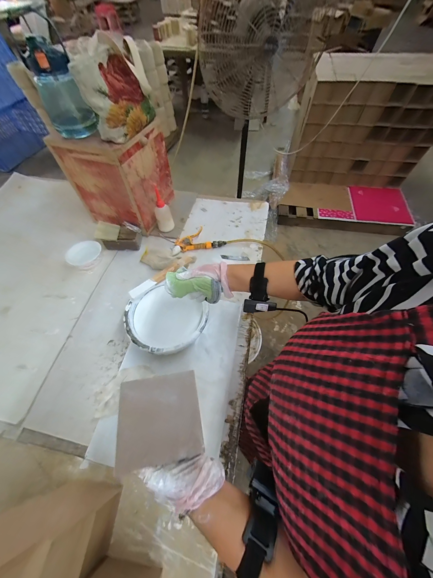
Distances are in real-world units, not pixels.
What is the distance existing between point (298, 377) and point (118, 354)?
0.520 metres

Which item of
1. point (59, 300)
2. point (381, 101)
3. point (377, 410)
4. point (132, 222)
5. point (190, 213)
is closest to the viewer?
point (377, 410)

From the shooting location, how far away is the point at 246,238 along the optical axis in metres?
0.811

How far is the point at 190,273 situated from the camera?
18.05 inches

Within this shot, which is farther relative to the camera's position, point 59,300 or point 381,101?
point 381,101

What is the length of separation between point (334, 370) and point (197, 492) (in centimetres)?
23.4

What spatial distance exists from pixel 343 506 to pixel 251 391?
28.2cm

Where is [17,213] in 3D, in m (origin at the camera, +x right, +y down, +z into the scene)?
(-0.856, -0.323, 0.908)

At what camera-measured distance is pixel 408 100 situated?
1.259 m

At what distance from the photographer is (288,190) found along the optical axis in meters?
1.731

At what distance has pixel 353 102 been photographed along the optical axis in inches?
53.53

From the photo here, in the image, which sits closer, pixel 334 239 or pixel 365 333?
pixel 365 333

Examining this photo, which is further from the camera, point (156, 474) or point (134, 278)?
point (134, 278)

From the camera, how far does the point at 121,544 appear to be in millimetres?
416

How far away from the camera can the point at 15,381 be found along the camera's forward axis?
0.552 meters

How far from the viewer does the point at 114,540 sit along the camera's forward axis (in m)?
0.419

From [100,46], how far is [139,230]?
0.446 m

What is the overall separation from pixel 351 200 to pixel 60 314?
201.2 cm

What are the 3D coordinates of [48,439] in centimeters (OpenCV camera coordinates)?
(-40.4, 36.1, 50.9)

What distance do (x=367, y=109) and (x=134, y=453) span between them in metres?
2.073

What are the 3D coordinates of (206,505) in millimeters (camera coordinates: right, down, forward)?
(-12, 274, 267)

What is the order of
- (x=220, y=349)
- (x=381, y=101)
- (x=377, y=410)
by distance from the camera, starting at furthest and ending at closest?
(x=381, y=101) → (x=220, y=349) → (x=377, y=410)

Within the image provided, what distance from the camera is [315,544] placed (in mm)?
192
